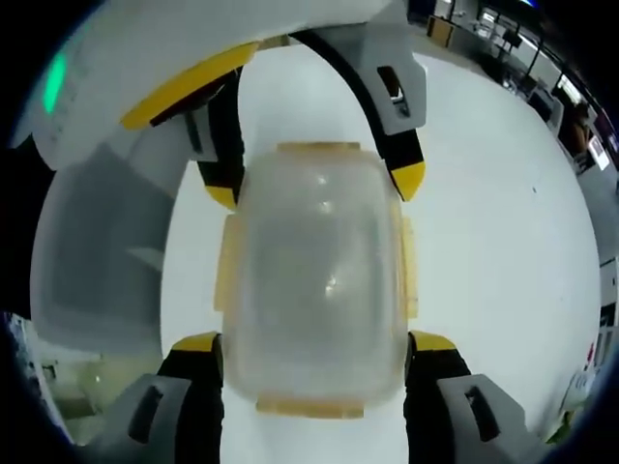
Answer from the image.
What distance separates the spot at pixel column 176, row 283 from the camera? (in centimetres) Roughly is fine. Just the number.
19

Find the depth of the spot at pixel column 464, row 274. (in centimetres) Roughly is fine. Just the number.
17

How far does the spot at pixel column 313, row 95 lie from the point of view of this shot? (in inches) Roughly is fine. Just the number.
11

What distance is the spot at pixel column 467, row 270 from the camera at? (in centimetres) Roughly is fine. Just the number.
17

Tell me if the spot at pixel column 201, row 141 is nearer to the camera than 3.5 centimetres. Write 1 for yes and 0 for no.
0

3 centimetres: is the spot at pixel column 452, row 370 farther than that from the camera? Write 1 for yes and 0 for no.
1

